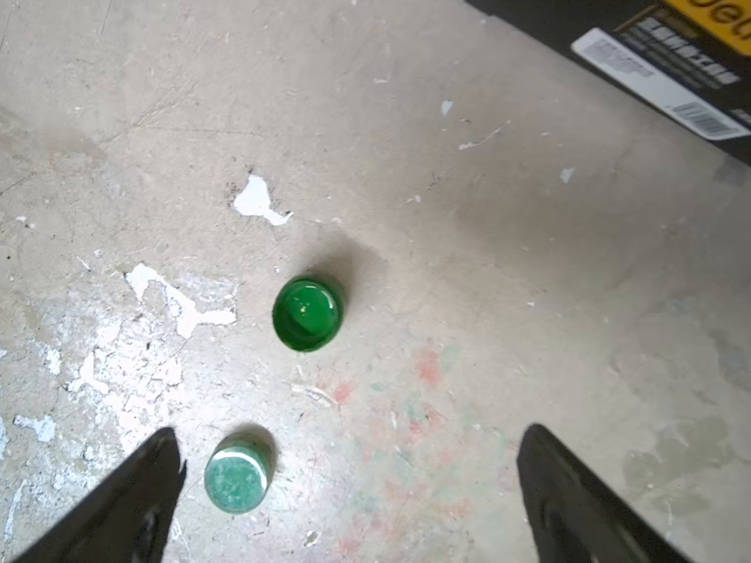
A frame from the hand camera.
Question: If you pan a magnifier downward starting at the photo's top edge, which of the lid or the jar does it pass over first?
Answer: The jar.

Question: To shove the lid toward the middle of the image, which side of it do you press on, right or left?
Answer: Left.

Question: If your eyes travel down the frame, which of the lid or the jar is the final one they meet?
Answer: The lid.

